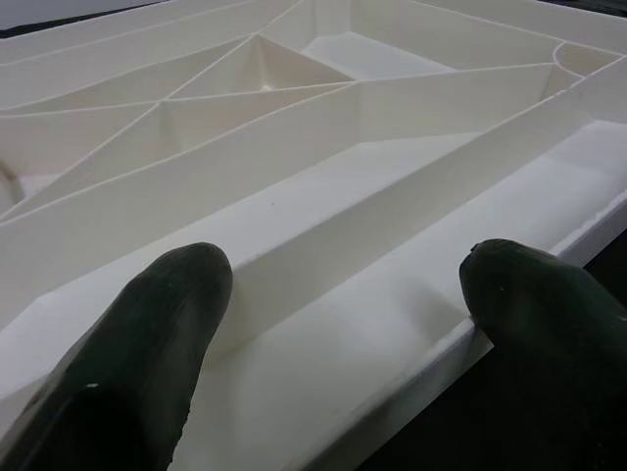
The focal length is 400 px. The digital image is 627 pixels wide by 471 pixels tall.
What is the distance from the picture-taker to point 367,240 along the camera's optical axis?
0.135m

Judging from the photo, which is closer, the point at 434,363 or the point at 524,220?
the point at 434,363

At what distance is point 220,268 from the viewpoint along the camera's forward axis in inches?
3.68

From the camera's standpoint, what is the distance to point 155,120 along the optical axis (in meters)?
0.177

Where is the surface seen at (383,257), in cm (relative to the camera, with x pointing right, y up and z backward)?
(2.4, -0.9, -14.5)

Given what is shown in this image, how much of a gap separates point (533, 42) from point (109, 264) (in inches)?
9.32

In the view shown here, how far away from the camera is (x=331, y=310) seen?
0.431 ft

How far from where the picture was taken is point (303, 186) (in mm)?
181

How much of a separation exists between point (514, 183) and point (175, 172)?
14.2 centimetres

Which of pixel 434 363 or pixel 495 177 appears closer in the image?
pixel 434 363

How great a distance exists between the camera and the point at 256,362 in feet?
0.387

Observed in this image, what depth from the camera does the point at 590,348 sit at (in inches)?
2.40

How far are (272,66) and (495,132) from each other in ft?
0.446

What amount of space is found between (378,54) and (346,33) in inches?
1.79

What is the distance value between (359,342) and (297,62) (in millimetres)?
163

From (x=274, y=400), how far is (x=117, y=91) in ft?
0.603

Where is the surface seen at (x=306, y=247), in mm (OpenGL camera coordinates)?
(-3, -4, -118)

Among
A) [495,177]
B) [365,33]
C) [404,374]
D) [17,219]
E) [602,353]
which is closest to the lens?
[602,353]

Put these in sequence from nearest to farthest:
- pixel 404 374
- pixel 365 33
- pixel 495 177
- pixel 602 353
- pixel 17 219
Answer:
pixel 602 353 → pixel 404 374 → pixel 17 219 → pixel 495 177 → pixel 365 33

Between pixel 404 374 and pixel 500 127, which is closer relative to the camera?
pixel 404 374

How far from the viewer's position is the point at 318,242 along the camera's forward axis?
4.71 inches

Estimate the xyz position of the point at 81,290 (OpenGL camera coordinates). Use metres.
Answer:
(-0.083, -0.020, -0.140)

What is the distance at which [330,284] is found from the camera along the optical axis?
13.4cm
